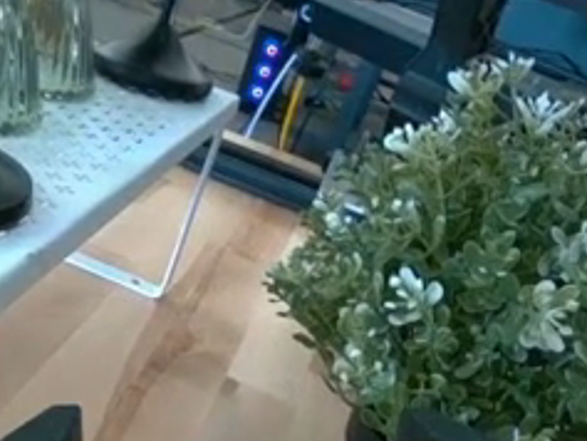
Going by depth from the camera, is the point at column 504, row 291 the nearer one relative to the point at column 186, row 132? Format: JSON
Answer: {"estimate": true}
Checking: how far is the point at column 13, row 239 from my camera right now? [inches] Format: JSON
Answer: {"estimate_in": 8.9}
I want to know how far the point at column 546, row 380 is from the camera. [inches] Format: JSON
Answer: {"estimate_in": 10.1}
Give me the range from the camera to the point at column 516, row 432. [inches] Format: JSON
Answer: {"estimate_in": 10.1}
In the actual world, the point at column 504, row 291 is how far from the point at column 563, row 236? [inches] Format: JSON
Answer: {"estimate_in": 1.0}
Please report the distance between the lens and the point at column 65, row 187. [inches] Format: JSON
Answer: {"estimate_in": 10.7}
